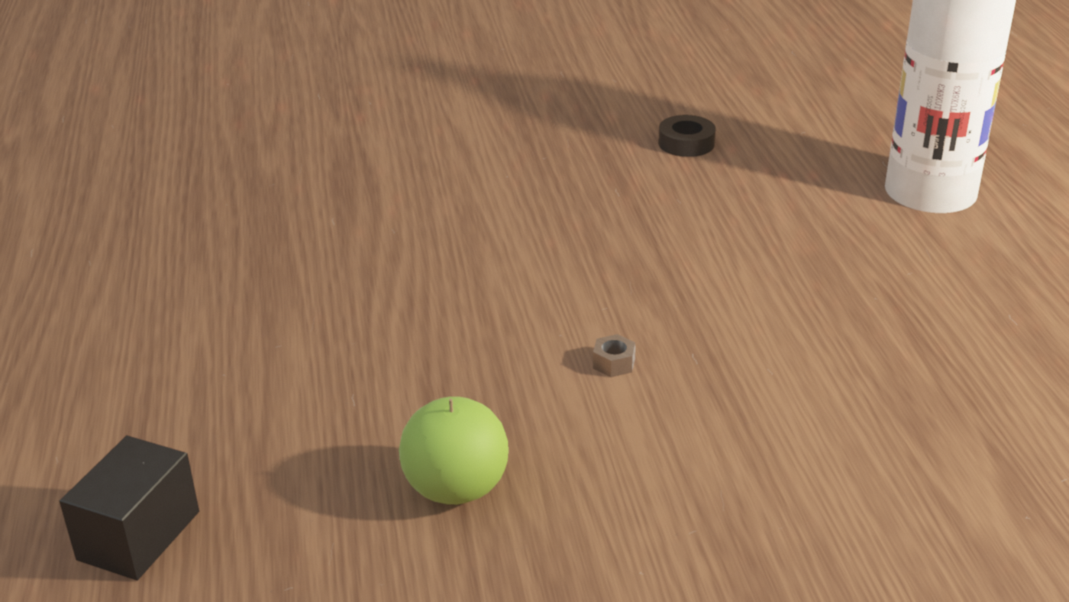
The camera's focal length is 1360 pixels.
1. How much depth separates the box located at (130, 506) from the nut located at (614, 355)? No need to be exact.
196 millimeters, approximately.
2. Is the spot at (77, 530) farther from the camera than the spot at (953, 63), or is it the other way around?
The farther one is the spot at (953, 63).
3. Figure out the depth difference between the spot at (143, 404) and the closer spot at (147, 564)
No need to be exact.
The gap is 152 millimeters.
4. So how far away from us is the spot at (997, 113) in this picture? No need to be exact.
That's 1472 millimeters.
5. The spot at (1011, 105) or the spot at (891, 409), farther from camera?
Looks like the spot at (1011, 105).
